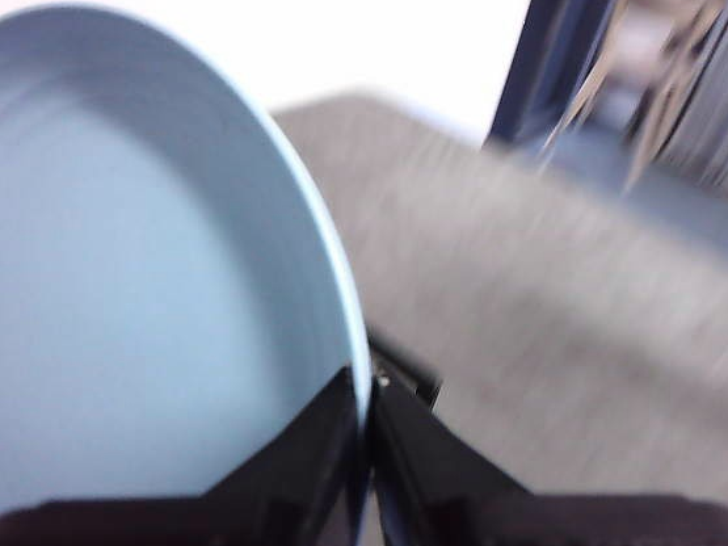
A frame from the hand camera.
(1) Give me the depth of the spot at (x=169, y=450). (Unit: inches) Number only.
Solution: 6.6
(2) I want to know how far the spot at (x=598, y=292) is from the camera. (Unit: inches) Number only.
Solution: 27.9
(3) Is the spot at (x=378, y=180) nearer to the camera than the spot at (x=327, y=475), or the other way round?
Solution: spot at (x=327, y=475)
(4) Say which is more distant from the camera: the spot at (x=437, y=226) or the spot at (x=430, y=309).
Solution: spot at (x=437, y=226)
